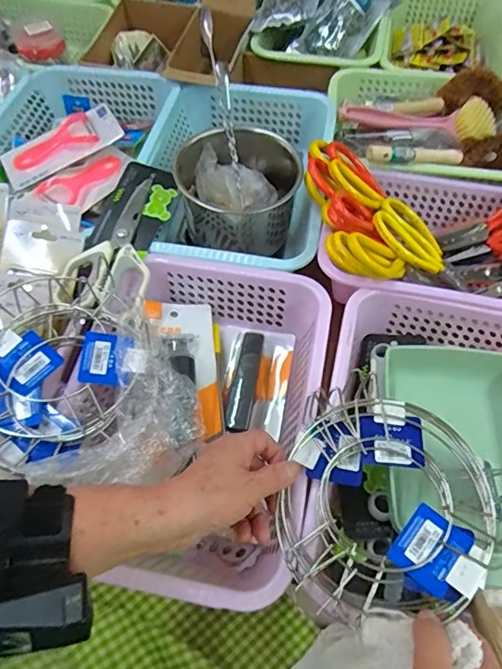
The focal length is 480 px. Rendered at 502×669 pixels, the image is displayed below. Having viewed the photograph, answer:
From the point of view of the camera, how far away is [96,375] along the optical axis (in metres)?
0.452

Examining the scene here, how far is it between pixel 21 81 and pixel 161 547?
74.1 centimetres

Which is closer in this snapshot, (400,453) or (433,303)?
(400,453)

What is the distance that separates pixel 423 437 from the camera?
424mm

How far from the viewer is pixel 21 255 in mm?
566

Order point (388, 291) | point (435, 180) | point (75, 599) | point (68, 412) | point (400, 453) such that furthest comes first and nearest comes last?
point (435, 180) → point (388, 291) → point (68, 412) → point (400, 453) → point (75, 599)

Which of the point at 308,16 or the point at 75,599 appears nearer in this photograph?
the point at 75,599

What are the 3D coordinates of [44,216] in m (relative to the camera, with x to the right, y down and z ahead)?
(-0.244, -0.139, 0.569)

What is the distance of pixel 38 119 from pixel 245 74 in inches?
14.35

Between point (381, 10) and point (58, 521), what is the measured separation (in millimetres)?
980

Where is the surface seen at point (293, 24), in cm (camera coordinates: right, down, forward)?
(7.5, -54.4, 84.2)

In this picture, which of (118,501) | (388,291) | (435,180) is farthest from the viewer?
(435,180)

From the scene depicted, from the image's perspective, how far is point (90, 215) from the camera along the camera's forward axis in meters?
0.649

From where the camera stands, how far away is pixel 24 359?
45.9 cm

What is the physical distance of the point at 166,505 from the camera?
0.331 metres

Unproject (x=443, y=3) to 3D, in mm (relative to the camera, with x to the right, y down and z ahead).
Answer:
(393, -675, 975)

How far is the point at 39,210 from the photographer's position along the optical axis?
57.5cm

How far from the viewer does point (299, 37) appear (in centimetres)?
84.0

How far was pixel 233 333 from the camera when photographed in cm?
60.7

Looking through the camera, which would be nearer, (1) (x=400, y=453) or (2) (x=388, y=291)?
(1) (x=400, y=453)

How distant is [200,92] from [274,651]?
0.747 m

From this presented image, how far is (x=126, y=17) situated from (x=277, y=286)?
67.4 centimetres

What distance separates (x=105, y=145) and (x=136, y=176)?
108mm
